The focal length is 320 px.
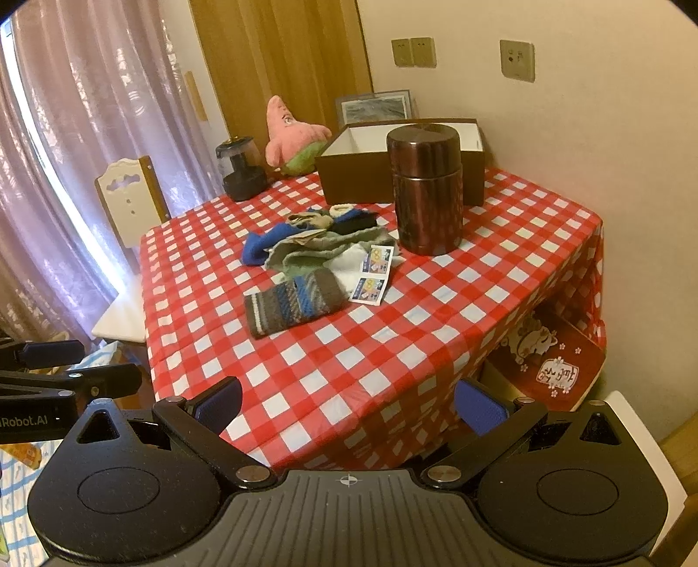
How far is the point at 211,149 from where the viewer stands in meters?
1.350

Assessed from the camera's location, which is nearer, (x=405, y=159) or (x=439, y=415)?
(x=405, y=159)

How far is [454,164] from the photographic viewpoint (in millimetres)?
416

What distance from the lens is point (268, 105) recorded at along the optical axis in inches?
31.89

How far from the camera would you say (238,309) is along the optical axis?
51.0cm

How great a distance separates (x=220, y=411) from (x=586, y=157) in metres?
0.730

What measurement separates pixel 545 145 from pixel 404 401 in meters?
0.614

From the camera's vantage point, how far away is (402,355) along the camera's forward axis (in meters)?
0.384

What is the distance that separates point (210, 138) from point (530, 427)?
152.6cm

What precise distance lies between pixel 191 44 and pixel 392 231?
0.967 m

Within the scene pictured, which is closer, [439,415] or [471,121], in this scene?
[439,415]

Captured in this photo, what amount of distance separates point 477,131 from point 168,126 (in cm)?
145.8

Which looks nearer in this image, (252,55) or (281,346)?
(281,346)

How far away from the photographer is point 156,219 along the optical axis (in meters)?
1.103

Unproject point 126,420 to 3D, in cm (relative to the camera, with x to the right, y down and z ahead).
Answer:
(-5.6, 3.1, 6.6)

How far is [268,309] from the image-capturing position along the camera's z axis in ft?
1.522

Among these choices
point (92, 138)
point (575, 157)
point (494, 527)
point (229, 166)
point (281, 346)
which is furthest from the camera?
point (92, 138)

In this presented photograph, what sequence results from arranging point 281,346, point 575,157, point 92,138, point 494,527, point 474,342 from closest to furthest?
1. point 494,527
2. point 474,342
3. point 281,346
4. point 575,157
5. point 92,138

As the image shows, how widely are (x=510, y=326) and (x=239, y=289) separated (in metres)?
0.449

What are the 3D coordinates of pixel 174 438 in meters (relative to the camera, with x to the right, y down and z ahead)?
(-0.044, 0.035, 0.069)

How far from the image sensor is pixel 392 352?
1.292ft

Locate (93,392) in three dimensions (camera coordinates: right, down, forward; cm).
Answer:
(-13.5, 4.9, 13.1)

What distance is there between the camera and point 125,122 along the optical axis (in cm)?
116.7
